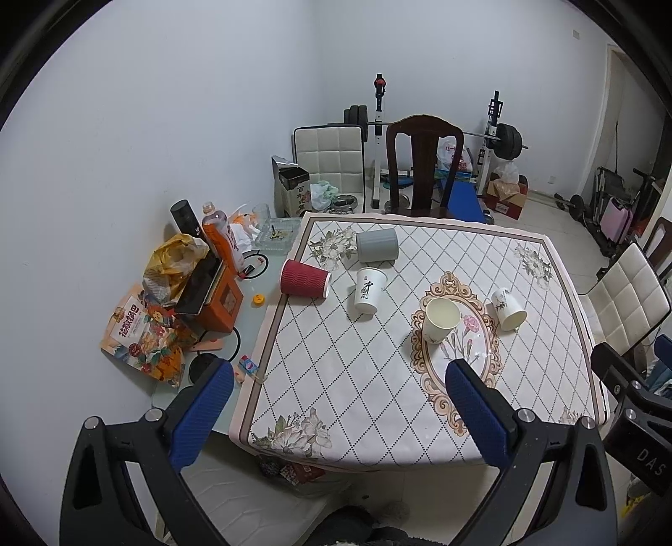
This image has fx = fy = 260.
Width of the lettered cup located at [370, 289] greater than 29 mm? Answer yes or no. -> Yes
Can u tell how long the lettered cup located at [370, 289] is
Give it in millimeters. Answer in a sentence. -> Tip to tip, the lettered cup located at [370, 289] measures about 105 mm.
Depth to the lettered cup located at [370, 289], please. Give it in millimeters. Answer in a sentence. -> From where the picture was taken, the lettered cup located at [370, 289] is about 554 mm away.
